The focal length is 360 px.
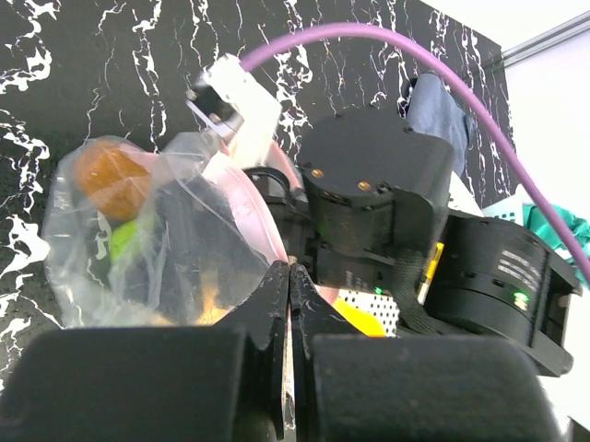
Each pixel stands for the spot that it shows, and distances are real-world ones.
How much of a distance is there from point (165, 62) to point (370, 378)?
1.301ft

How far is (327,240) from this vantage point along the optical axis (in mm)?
192

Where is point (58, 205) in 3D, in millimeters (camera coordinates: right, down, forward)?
(-195, -15, 291)

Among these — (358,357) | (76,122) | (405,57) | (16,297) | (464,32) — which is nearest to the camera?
(358,357)

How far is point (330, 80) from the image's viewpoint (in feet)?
1.595

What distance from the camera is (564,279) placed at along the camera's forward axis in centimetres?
19.8

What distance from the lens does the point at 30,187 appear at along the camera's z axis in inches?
11.15

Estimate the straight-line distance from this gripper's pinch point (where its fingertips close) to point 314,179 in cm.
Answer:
4.0

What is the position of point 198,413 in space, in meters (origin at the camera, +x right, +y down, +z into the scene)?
(-0.008, 0.016, 0.029)

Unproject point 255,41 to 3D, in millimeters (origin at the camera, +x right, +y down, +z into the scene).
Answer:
(-48, -217, 424)

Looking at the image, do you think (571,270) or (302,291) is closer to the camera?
(302,291)

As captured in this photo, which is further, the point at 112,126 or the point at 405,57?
the point at 405,57

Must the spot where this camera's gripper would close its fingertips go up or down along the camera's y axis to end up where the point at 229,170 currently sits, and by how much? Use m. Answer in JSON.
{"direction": "up", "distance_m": 0.046}

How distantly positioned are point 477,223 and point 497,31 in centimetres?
76.2

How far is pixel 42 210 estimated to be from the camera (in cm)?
28.6

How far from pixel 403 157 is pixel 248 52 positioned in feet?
1.088

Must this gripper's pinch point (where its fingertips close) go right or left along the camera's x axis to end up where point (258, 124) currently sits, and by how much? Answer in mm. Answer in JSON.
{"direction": "left", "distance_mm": 21}

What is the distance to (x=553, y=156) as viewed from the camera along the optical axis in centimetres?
77.1

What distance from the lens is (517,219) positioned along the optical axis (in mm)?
537

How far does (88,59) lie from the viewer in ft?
1.044

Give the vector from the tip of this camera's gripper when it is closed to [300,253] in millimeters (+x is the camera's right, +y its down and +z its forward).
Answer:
(4, -1, 75)

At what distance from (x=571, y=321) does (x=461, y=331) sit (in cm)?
6.7

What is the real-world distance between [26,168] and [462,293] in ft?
1.071

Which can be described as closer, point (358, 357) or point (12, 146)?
point (358, 357)

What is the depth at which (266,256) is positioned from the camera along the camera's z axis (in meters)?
0.159

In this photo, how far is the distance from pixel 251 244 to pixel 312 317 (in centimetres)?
8.3

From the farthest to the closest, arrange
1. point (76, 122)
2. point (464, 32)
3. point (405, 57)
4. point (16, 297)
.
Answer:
point (464, 32), point (405, 57), point (76, 122), point (16, 297)
